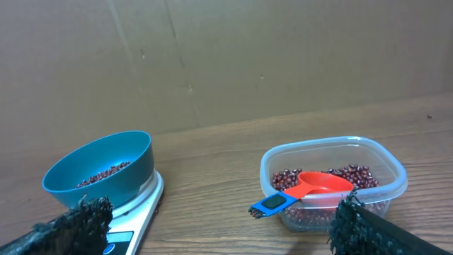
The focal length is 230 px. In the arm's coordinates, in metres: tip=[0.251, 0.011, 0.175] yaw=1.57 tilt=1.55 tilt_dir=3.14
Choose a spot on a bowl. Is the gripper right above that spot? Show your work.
Bowl: at (124, 146)
Going straight down, the gripper lands: below the image
Error right in the image ≈ -0.221 m
Error up in the image ≈ 0.316 m
Image right, in the arm's axes = (cos(yaw), sin(yaw)) = (cos(1.57), sin(1.57)) = (0.001, 1.000)
Image up, in the arm's axes = (-sin(yaw), cos(yaw)) = (-1.000, 0.001)
Move = error right × image right + error up × image up = -0.221 × (0.001, 1.000) + 0.316 × (-1.000, 0.001) = (-0.316, -0.221) m
New position = tip + move = (0.251, 0.011) + (-0.316, -0.221) = (-0.065, -0.210) m
Distance to move = √((-0.316)² + (-0.221)²) = 0.386 m
Lined up (within 0.02 m)? 0.386 ≥ 0.02, so no
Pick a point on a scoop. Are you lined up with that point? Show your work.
Scoop: at (276, 202)
Going straight down, the gripper lands: below the image
Error right in the image ≈ 0.032 m
Error up in the image ≈ 0.098 m
Image right, in the arm's axes = (cos(yaw), sin(yaw)) = (cos(1.57), sin(1.57)) = (0.001, 1.000)
Image up, in the arm's axes = (-sin(yaw), cos(yaw)) = (-1.000, 0.001)
Move = error right × image right + error up × image up = 0.032 × (0.001, 1.000) + 0.098 × (-1.000, 0.001) = (-0.098, 0.032) m
New position = tip + move = (0.251, 0.011) + (-0.098, 0.032) = (0.153, 0.043) m
Distance to move = √((-0.098)² + 0.032²) = 0.103 m
Lined up (within 0.02 m)? 0.103 ≥ 0.02, so no
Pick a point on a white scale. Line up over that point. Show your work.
White scale: at (132, 215)
Going straight down, the gripper lands: below the image
Error right in the image ≈ -0.176 m
Error up in the image ≈ 0.184 m
Image right, in the arm's axes = (cos(yaw), sin(yaw)) = (cos(1.57), sin(1.57)) = (0.001, 1.000)
Image up, in the arm's axes = (-sin(yaw), cos(yaw)) = (-1.000, 0.001)
Move = error right × image right + error up × image up = -0.176 × (0.001, 1.000) + 0.184 × (-1.000, 0.001) = (-0.184, -0.176) m
New position = tip + move = (0.251, 0.011) + (-0.184, -0.176) = (0.067, -0.165) m
Distance to move = √((-0.184)² + (-0.176)²) = 0.255 m
Already lined up (within 0.02 m)? 0.255 ≥ 0.02, so no
